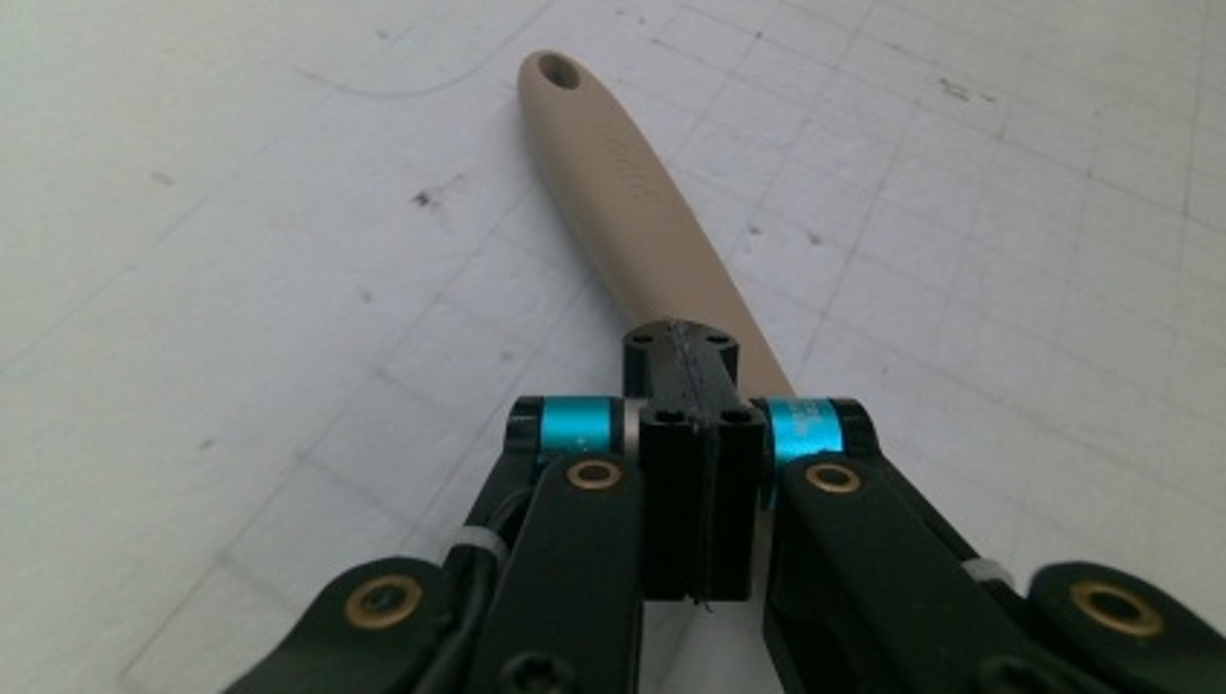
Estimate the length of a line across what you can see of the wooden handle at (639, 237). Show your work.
Real size ≈ 2.1 cm
Edges: (597, 264), (688, 208)
Size in the image = √((688 - 597)² + (264 - 208)²) = 107 px
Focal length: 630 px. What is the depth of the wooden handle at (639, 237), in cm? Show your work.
Depth = focal length · real size / size in the image = 630 · 2.1 / 107 = 12.4 cm
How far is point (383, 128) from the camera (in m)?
0.15
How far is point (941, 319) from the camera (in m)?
0.14
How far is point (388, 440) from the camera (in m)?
0.11
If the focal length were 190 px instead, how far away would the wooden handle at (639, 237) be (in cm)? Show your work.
Depth = focal length · real size / size in the image = 190 · 2.1 / 107 = 3.7 cm
